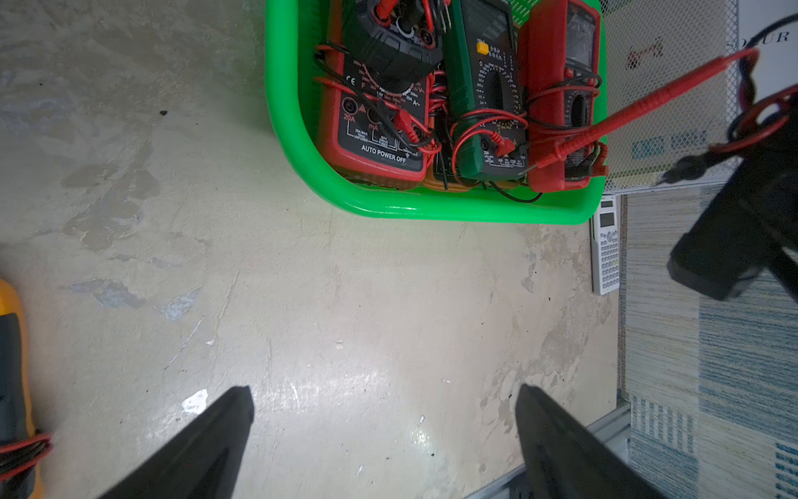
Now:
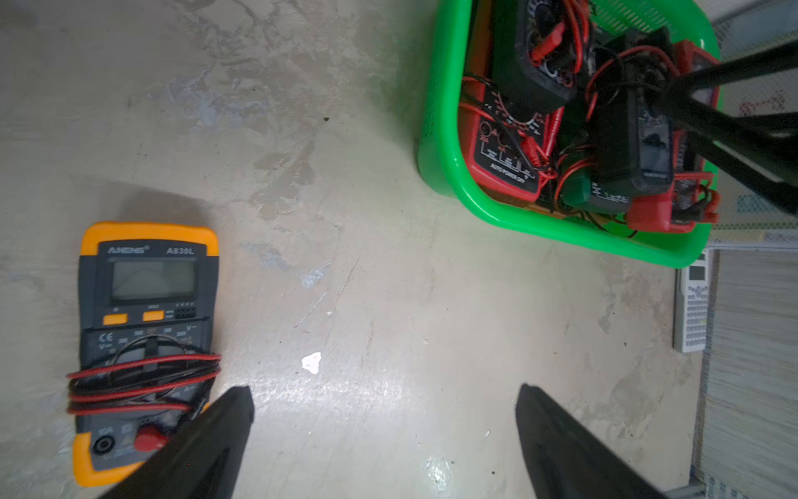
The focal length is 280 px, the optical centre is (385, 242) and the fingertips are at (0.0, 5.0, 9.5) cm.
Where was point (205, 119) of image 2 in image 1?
out of view
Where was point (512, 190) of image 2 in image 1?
[394, 172]
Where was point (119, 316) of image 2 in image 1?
out of view
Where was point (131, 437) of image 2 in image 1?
out of view
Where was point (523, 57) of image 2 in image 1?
[366, 15]
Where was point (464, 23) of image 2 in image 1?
out of view
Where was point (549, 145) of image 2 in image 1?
[428, 116]
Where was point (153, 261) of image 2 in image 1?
out of view
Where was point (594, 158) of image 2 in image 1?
[483, 124]
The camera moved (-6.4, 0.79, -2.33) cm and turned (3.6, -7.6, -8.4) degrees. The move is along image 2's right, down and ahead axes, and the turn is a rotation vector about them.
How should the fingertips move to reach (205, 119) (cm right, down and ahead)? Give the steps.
Match in image 1: out of view, so can't triangulate
Depth by eye ≈ 20.8 cm
Right of the camera ≈ -13.4 cm
Down from the camera ≈ -8.5 cm
From the fingertips = (right, down, depth) - fingertips = (-13.4, -8.5, 20.8) - (0.0, 5.0, 9.5) = (-13.4, -13.5, 11.3) cm
Would the fingertips close on that exact spot? no
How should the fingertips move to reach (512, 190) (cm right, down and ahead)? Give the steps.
Match in image 1: (394, 172)
Lens distortion: small
With the camera's turn undone = (394, 172) rotated by (-3.6, 7.6, 8.4) degrees = (440, 194)
Parallax in x = 440 - 512 = -72 px
Pixels from centre = 440 - 385 = 55 px
Depth = (focal length * move right - pixels from centre * move ahead) / parallax = (280 * (-6.4) - 55 * (-2.33)) / (-72) = (-1792 - (-128.15)) / (-72) = -1663.85 / (-72) = 23.1 cm
Right of the camera ≈ 10.5 cm
Down from the camera ≈ -4.0 cm
From the fingertips = (right, down, depth) - fingertips = (10.5, -4.0, 23.1) - (0.0, 5.0, 9.5) = (10.5, -9.0, 13.6) cm
Would the fingertips close on that exact spot? no
